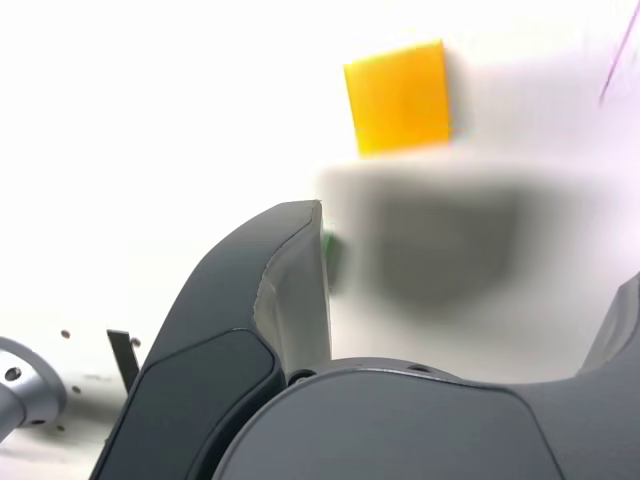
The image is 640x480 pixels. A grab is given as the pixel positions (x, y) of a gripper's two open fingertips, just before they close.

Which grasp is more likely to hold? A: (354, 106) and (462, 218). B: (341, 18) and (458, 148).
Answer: B

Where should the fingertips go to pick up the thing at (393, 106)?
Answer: [[333, 105], [466, 78]]

